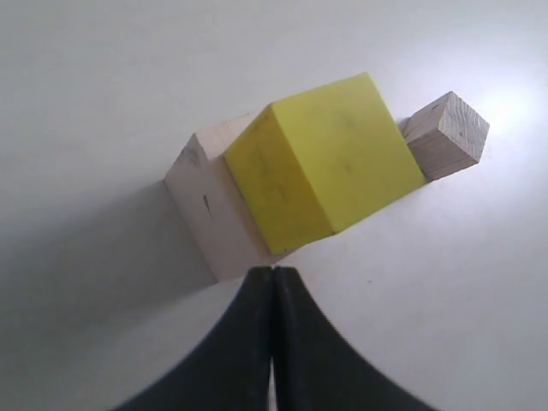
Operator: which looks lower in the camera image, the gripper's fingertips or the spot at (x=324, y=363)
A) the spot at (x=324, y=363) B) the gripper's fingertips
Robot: A) the spot at (x=324, y=363)
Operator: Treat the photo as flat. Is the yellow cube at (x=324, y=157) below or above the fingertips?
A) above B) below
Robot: A) above
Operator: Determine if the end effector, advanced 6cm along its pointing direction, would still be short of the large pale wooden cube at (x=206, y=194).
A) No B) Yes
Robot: B) Yes
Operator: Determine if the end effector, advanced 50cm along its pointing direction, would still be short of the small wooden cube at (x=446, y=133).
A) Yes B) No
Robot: B) No
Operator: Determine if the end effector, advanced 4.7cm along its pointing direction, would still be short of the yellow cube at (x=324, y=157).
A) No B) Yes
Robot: B) Yes
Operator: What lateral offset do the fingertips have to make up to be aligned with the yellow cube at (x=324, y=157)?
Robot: 2.0cm to the right
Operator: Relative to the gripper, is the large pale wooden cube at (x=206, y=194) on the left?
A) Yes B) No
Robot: A) Yes
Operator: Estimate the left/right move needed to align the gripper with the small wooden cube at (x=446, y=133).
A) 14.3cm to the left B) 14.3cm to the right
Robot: B) 14.3cm to the right
